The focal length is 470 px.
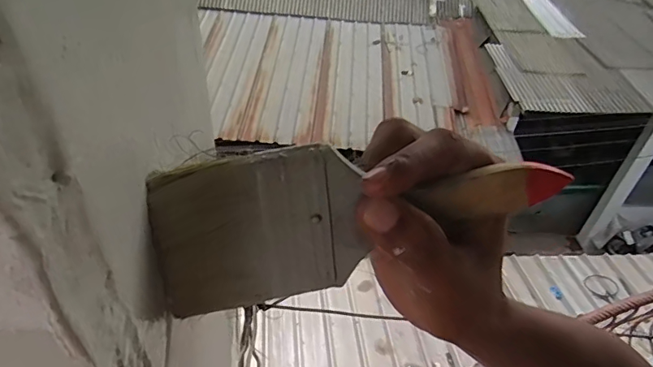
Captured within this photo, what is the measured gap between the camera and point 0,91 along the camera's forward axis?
7.7cm

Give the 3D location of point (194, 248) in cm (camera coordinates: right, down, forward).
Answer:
(-4.8, 2.4, 17.0)

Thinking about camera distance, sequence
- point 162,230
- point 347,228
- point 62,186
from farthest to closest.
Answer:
point 347,228 → point 162,230 → point 62,186

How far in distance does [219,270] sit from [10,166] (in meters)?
0.102

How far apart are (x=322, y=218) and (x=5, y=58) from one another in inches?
4.74

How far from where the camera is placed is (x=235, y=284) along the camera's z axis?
17.9 centimetres

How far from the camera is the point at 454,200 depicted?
196 mm

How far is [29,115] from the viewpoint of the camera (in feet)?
0.279

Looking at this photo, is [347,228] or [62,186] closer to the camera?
[62,186]

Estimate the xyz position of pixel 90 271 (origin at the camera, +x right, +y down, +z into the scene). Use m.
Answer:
(-0.056, 0.021, 0.112)

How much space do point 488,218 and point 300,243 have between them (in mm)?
85

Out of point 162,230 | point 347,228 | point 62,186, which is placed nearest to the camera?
point 62,186

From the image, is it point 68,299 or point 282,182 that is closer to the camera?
point 68,299

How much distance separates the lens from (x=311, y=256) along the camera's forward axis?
0.606ft

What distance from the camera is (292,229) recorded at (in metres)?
0.180

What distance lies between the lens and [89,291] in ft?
0.370

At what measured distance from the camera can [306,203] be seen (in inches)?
7.03

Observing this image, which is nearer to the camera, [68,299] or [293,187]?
[68,299]

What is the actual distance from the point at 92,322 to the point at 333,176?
0.311 ft

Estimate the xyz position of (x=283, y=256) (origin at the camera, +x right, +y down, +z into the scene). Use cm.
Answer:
(-1.7, 2.8, 18.2)

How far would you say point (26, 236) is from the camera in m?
0.087

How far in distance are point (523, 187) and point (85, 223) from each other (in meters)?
0.170
